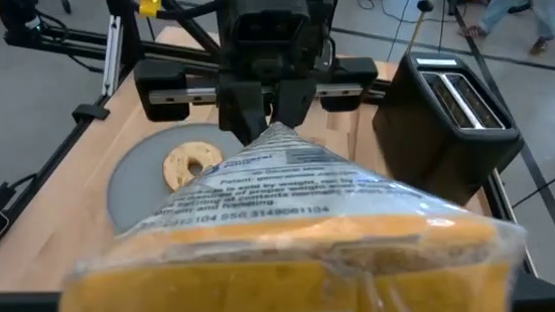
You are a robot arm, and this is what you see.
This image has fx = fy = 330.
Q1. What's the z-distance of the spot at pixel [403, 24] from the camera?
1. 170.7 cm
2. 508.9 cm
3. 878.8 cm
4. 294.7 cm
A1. 4. 294.7 cm

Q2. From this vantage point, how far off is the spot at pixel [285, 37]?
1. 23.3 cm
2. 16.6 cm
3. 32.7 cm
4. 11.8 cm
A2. 1. 23.3 cm

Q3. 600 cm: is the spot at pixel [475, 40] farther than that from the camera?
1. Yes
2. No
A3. 2. No

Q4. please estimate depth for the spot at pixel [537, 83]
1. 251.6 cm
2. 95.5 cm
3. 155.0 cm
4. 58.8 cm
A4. 1. 251.6 cm

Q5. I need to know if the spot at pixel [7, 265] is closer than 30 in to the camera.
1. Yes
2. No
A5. 1. Yes

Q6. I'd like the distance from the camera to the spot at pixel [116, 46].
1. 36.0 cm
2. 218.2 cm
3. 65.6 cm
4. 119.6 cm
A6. 3. 65.6 cm

